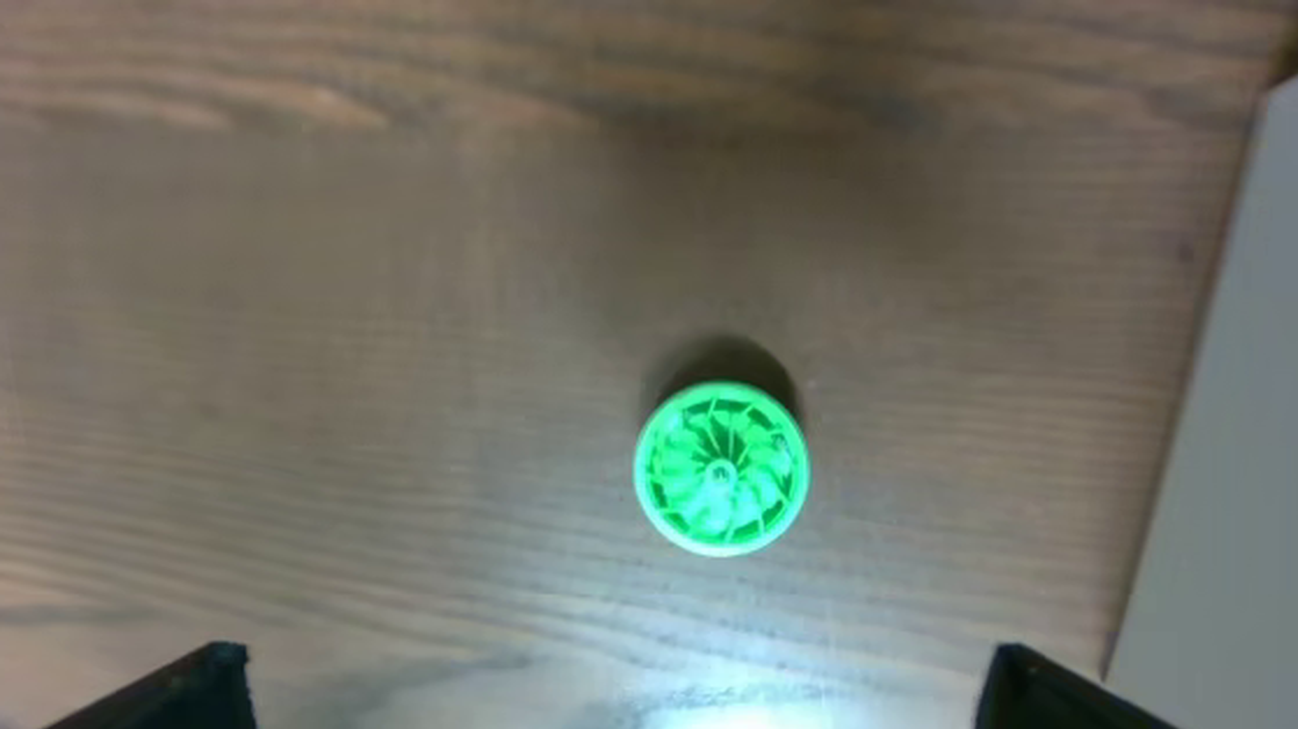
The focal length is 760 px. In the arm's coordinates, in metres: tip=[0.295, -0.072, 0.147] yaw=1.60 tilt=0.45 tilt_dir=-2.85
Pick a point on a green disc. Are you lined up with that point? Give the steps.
Green disc: at (720, 451)
Going straight down, the gripper lands at: (656, 521)
Gap right in the picture ≈ 0.019 m
Gap up in the picture ≈ 0.021 m
Picture right, in the arm's axes = (cos(yaw), sin(yaw)) = (cos(1.60), sin(1.60)) = (-0.029, 1.000)
Picture up, in the arm's axes = (-sin(yaw), cos(yaw)) = (-1.000, -0.029)
Move = gap right × picture right + gap up × picture up = 0.019 × (-0.029, 1.000) + 0.021 × (-1.000, -0.029) = (-0.022, 0.018) m
New position = tip + move = (0.295, -0.072) + (-0.022, 0.018) = (0.273, -0.054) m
Length of the move = √((-0.022)² + 0.018²) = 0.028 m
Lined up (within 0.02 m)? 0.028 ≥ 0.02, so no
